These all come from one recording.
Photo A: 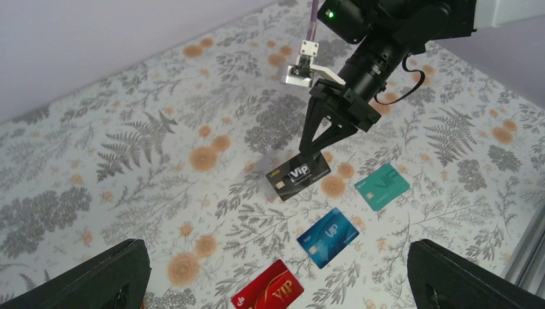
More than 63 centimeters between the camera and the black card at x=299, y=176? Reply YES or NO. NO
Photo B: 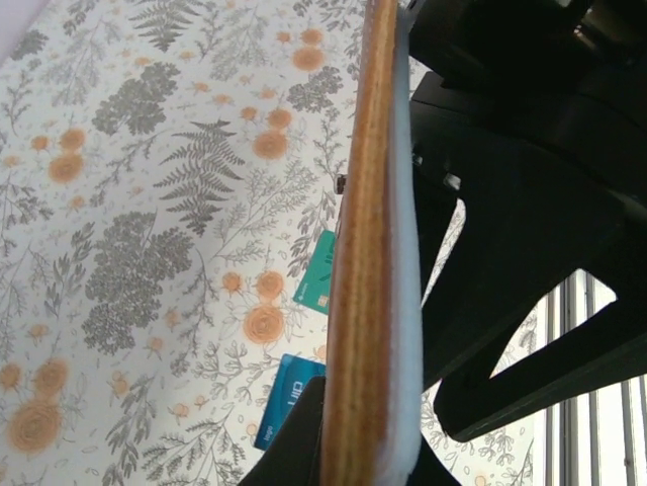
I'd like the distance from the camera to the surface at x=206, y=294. 44.8 centimeters
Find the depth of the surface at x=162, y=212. 49.0 centimeters
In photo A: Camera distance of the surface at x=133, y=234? 39.3 centimeters
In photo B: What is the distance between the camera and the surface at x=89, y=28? 61.6 centimeters
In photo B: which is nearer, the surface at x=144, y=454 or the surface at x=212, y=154 The surface at x=144, y=454
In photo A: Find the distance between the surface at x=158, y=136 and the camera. 47.8 centimeters
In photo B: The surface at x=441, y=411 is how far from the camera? 13.2 centimeters
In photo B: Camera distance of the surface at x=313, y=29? 60.2 centimeters
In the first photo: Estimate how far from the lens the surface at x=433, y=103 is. 58.3 centimeters
